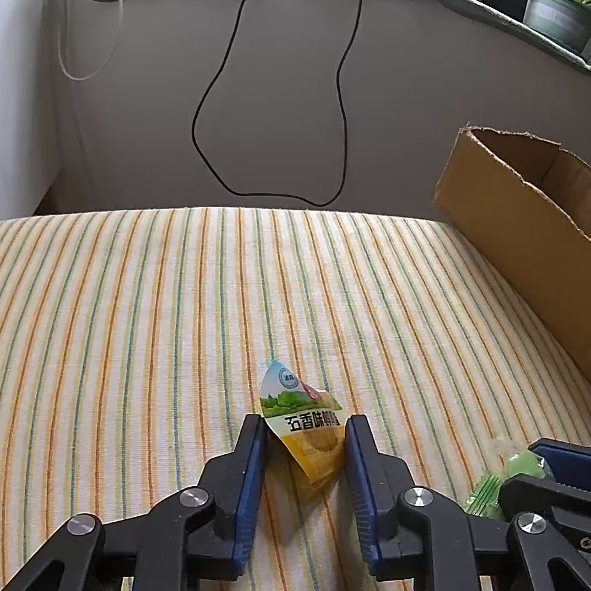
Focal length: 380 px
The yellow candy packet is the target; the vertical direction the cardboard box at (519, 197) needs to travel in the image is down.
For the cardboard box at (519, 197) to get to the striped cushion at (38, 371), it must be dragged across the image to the left.
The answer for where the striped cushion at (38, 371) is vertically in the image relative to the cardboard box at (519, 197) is down.
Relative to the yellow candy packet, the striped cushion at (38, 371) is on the left in the image.
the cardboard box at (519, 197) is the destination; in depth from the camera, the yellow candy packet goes farther
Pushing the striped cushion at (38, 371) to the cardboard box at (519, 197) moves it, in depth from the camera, farther
